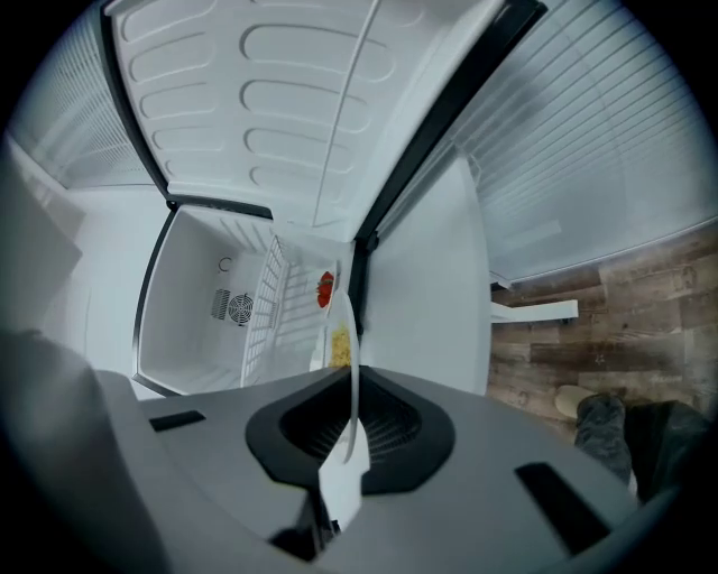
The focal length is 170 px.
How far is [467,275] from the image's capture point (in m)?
0.135

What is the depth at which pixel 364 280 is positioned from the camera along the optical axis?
0.377 meters

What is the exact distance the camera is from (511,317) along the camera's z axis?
554 mm

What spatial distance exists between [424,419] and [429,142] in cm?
23.5

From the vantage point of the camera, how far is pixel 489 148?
20.1 centimetres

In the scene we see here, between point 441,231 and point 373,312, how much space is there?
0.634 feet

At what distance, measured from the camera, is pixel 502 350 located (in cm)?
64.8

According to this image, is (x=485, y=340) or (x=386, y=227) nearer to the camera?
(x=485, y=340)

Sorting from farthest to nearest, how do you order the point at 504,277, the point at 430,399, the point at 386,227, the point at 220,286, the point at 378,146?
the point at 504,277
the point at 220,286
the point at 386,227
the point at 378,146
the point at 430,399

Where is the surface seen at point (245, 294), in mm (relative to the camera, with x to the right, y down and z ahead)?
(-337, 32, 448)

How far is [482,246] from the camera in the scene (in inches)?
4.83

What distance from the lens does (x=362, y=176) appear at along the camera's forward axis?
213mm

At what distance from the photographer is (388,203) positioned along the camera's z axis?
0.248 metres

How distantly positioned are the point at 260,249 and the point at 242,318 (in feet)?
0.684

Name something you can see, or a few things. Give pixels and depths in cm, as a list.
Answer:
- plate (355, 370): 9.7 cm

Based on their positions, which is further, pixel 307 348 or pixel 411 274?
pixel 307 348

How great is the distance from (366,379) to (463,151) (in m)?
0.266

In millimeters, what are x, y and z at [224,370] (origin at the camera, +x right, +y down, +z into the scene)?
(-358, 233, 355)
